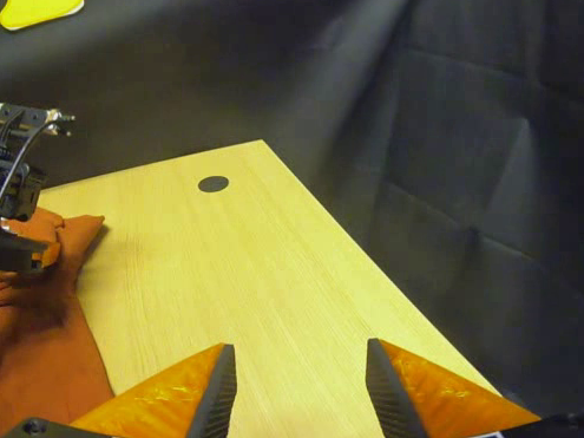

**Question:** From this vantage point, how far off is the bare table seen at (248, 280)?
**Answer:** 17.4 inches.

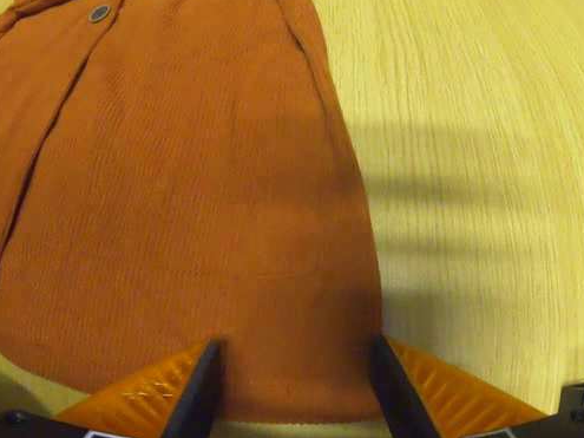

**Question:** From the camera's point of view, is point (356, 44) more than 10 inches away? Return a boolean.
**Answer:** False

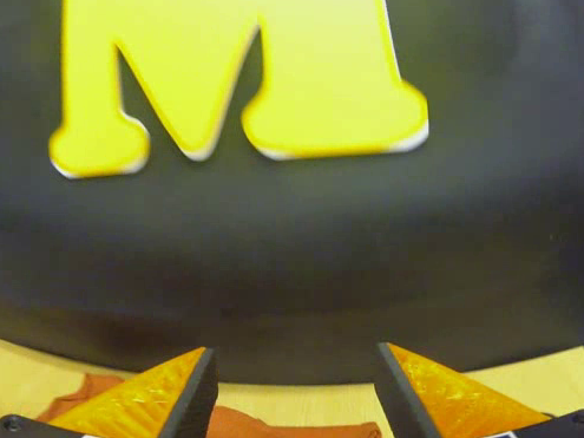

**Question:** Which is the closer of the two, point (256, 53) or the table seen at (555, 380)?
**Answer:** Point (256, 53).

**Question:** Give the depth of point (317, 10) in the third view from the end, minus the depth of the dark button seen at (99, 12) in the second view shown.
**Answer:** 15.2 inches.

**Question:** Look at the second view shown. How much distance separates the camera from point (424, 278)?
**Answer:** 6.0 inches.

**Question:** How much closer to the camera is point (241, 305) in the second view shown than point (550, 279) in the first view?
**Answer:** 17.0 inches.

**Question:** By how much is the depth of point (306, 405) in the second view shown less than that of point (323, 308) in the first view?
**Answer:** 10.1 inches.

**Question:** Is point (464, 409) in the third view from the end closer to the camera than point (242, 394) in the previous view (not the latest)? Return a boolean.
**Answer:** True

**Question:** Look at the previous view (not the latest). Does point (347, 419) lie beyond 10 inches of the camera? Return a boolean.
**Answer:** False

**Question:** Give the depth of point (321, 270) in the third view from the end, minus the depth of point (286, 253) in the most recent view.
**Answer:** 3.8 inches.

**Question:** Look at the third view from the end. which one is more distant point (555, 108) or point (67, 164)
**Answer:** Point (67, 164).

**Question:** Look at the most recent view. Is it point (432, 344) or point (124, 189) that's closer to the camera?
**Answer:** Point (124, 189).

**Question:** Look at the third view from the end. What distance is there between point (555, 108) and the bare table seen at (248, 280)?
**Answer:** 21.8 inches.

